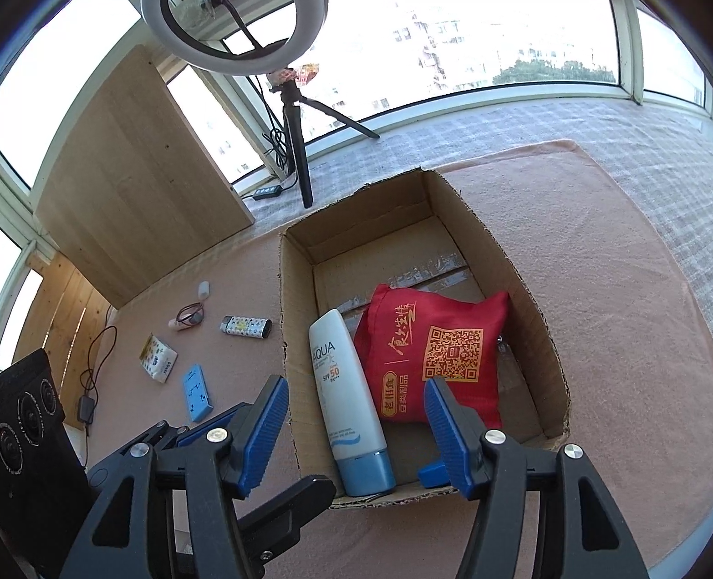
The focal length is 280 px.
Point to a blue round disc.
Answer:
(434, 475)

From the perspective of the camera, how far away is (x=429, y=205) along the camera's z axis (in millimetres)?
292

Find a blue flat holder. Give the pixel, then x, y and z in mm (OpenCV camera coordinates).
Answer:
(197,393), at (-201, 128, 296)

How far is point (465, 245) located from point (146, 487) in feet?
0.886

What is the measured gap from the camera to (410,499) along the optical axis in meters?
0.118

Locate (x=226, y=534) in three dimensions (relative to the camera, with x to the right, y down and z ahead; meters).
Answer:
(-0.028, 0.051, 0.038)

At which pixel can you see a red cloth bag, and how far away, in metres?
(436, 352), 0.168 metres

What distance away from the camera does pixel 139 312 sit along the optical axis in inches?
20.10

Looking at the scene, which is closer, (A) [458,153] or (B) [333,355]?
(B) [333,355]

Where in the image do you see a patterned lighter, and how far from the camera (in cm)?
[247, 327], 31.3 cm

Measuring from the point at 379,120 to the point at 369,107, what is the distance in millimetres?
38

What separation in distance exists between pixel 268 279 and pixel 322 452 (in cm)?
24.1

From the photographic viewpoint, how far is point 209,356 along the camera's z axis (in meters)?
0.330

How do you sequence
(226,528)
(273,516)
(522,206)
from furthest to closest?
(522,206)
(273,516)
(226,528)

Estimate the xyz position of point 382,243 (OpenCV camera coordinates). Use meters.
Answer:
(0.029, -0.051, 0.307)

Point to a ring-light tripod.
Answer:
(299, 143)

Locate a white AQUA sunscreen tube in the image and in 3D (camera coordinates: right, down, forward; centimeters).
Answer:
[345, 388], at (-0.8, 6.9, 18.8)

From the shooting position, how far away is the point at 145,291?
54.6 centimetres

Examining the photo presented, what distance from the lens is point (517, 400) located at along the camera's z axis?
0.172 m

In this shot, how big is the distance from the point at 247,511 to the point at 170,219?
1.603 ft

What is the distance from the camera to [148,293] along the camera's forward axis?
0.531m

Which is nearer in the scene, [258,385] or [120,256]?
[258,385]

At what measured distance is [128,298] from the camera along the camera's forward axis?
570 mm
